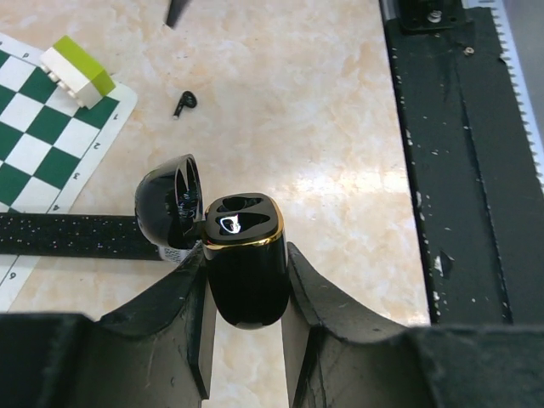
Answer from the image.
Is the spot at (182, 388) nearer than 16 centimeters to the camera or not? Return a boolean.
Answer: True
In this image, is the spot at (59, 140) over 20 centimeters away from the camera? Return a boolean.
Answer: True
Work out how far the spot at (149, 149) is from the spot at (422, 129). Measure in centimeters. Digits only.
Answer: 27.9
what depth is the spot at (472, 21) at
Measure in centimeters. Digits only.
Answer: 41.3
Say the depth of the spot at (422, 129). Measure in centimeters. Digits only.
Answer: 38.1
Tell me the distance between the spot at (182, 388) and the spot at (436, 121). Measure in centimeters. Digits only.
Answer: 38.3
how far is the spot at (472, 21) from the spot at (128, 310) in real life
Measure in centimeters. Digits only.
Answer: 47.3
